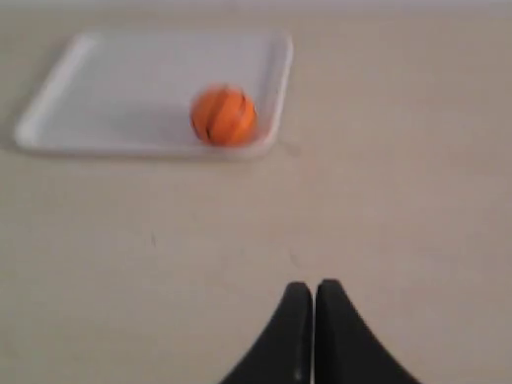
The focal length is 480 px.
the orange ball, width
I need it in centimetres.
Approx. 6 centimeters.
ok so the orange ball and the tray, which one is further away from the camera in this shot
The tray.
